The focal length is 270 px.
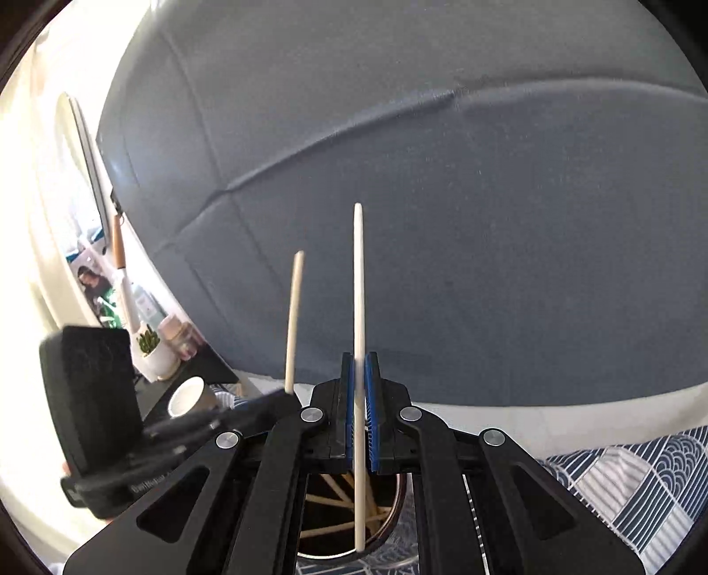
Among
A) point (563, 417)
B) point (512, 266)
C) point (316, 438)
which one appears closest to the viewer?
point (316, 438)

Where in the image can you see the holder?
(390, 531)

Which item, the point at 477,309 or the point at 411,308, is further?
the point at 411,308

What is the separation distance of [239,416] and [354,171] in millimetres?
167

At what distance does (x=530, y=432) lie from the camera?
0.764 ft

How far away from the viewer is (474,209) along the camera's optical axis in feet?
0.49

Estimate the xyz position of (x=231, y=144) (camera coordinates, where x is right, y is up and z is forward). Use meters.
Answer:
(-0.105, 0.128, 0.191)

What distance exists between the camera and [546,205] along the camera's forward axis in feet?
0.41

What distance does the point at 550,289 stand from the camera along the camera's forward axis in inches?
6.08

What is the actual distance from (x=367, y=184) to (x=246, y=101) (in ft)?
0.39

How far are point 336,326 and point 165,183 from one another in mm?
281

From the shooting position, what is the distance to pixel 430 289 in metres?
0.20

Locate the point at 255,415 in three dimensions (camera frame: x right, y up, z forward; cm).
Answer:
(-5.4, -6.6, 13.2)

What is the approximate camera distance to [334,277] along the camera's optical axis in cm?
23.8

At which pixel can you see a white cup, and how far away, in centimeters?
(186, 396), 42.4 centimeters

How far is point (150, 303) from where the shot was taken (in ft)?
1.89

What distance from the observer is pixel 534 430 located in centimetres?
23.2

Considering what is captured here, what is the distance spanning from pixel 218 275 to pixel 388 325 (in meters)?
0.23

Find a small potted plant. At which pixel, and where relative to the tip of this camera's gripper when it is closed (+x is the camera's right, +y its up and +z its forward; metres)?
(153, 350), offset (-0.451, -0.090, 0.353)

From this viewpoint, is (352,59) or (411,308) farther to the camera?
(411,308)
